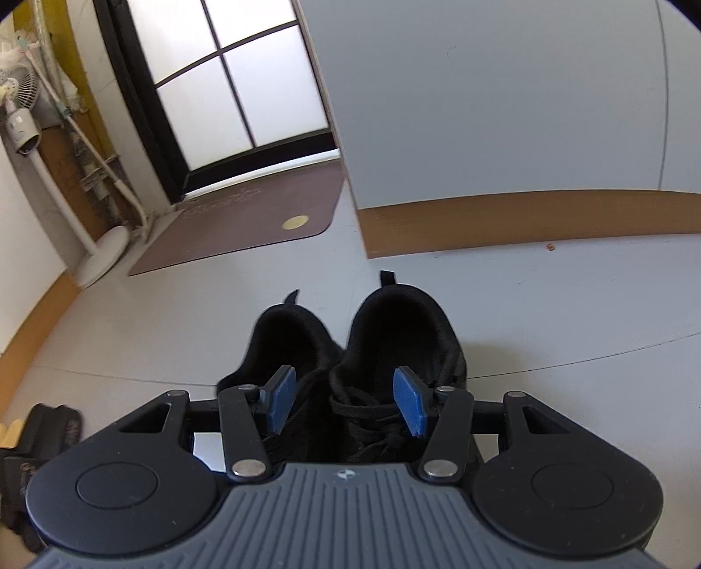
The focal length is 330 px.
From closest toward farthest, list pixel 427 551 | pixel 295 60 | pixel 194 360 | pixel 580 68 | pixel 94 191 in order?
1. pixel 427 551
2. pixel 580 68
3. pixel 194 360
4. pixel 295 60
5. pixel 94 191

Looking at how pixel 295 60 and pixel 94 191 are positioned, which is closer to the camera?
pixel 295 60

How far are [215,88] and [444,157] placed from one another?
0.789 m

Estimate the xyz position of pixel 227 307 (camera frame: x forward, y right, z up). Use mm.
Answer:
(500, -194, -18)

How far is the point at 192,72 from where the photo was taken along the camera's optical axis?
28.47 inches

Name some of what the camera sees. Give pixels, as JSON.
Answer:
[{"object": "glass door", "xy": [228, 83]}]

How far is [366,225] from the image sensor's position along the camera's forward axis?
1.494ft

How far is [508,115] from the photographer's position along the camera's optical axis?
308 mm

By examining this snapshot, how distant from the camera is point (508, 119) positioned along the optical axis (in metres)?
0.311

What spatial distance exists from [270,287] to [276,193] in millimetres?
429

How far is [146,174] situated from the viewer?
0.941m

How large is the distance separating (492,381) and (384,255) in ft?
0.858

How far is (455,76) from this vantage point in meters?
0.289

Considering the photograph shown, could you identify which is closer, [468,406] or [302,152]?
[468,406]

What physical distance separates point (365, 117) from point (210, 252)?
477 mm

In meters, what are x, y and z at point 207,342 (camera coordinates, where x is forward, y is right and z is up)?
(0.448, -0.208, -0.068)

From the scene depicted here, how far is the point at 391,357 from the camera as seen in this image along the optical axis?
10.70 inches

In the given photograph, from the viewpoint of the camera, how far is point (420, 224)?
44.1 centimetres
